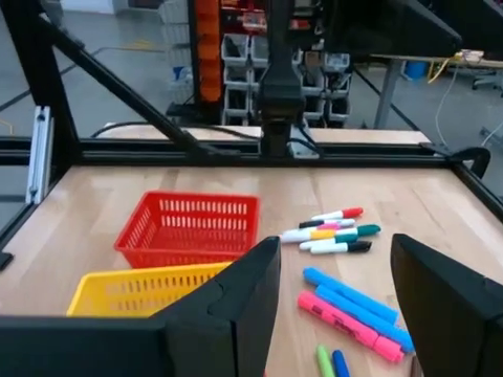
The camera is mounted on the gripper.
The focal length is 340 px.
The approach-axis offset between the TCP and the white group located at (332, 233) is 0.33 meters.
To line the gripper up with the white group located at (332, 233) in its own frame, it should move 0.03 meters to the right and 0.17 meters down.
